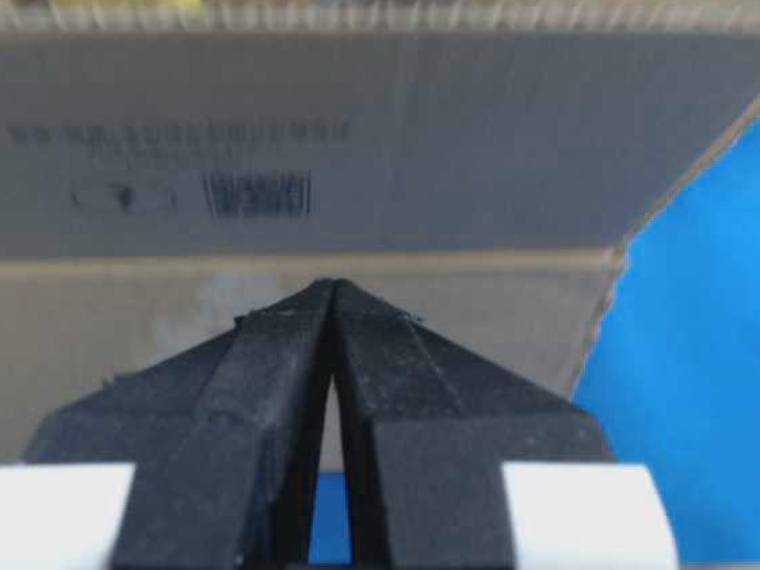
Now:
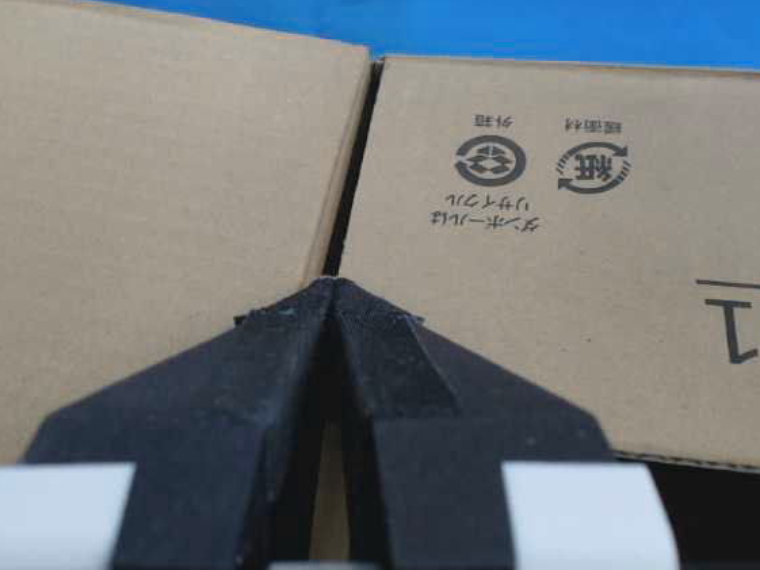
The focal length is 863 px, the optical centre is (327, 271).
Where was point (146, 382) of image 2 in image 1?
on the gripper
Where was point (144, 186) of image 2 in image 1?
out of view
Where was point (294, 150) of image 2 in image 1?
out of view
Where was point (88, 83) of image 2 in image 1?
out of view
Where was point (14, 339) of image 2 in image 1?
out of view
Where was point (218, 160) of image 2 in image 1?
out of view
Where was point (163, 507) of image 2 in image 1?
on the gripper
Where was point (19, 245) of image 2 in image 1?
out of view
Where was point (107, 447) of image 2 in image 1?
on the gripper
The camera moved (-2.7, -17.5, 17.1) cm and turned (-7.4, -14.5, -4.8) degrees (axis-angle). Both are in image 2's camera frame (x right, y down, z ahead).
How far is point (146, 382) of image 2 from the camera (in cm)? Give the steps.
Match in image 1: it moves with the camera, so can't triangulate
Depth: about 8.9 cm
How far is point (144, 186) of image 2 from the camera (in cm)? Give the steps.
Match in image 1: out of view, so can't triangulate
Depth: about 16.9 cm
